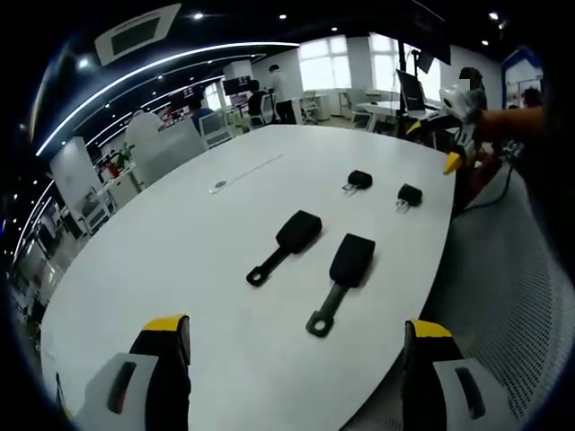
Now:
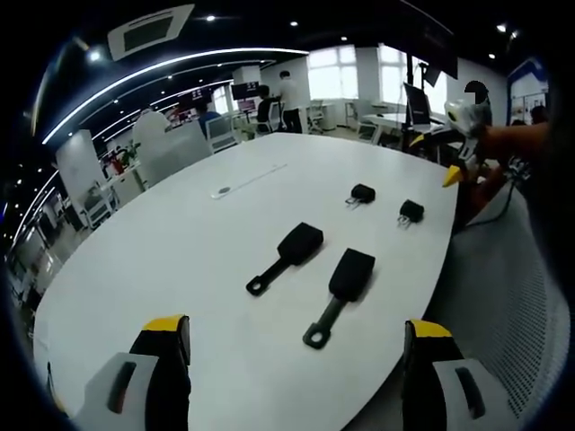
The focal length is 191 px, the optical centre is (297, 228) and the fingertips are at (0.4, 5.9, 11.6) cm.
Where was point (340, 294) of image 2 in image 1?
[341, 281]
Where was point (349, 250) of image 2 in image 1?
[348, 236]
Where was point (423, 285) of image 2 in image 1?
[424, 269]
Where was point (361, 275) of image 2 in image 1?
[362, 260]
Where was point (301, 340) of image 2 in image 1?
[304, 329]
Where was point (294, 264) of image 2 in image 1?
[293, 252]
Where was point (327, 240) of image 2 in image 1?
[325, 227]
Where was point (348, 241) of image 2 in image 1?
[346, 226]
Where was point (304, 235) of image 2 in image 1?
[302, 223]
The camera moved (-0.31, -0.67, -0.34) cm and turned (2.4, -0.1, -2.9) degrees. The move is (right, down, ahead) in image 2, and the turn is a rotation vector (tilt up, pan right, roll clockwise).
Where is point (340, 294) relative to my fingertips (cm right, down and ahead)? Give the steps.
In image 1: (341, 281)
Lens distortion: small
Without the rotation = (341, 281) rotated by (-2.4, 0.1, 2.9) degrees = (339, 292)
Disparity in y = 292 - 294 = -2 px, too small to triangulate
Depth by eye ≈ 24.7 cm
Right of the camera ≈ 5.9 cm
Down from the camera ≈ 9.2 cm
Offset = (right, down, depth) - fingertips = (5.9, 9.2, 24.7) - (0.4, 5.9, 11.6) = (5.5, 3.3, 13.1) cm
Would the fingertips close on that exact spot? no
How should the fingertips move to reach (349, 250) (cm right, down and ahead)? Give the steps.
In image 1: (348, 236)
Lens distortion: small
Without the rotation = (348, 236) rotated by (-2.4, 0.1, 2.9) degrees = (348, 247)
Disparity in y = 247 - 250 = -3 px, too small to triangulate
Depth by eye ≈ 28.7 cm
Right of the camera ≈ 8.0 cm
Down from the camera ≈ 3.5 cm
Offset = (right, down, depth) - fingertips = (8.0, 3.5, 28.7) - (0.4, 5.9, 11.6) = (7.6, -2.4, 17.1) cm
Would the fingertips close on that exact spot? no
